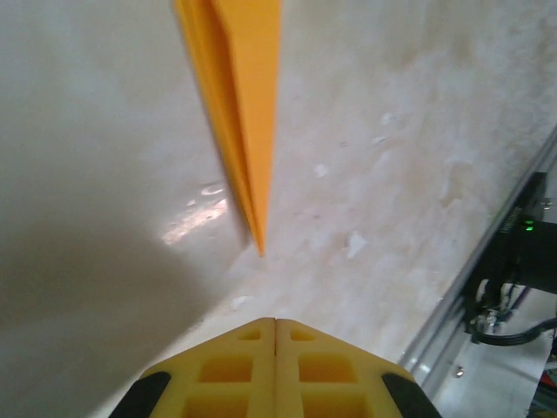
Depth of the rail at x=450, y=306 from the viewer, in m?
0.251 m.
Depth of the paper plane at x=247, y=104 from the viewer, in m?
0.095 m.
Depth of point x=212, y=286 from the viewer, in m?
0.103 m.
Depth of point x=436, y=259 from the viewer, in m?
0.217 m.
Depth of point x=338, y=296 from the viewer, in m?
0.149 m.
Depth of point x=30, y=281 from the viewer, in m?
0.071 m.
